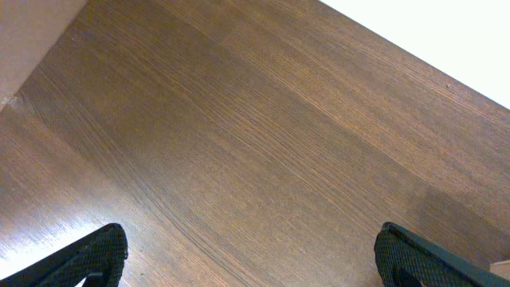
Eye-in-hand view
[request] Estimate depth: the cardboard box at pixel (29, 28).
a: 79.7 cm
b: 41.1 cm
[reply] b
